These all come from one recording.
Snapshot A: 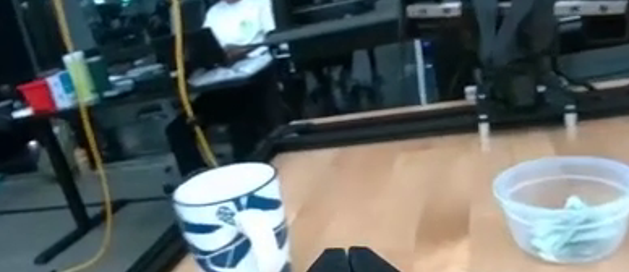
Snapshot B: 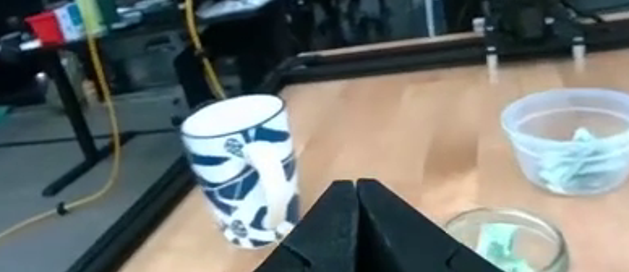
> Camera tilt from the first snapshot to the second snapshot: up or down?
Down.
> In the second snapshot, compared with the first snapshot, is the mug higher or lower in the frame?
Higher.
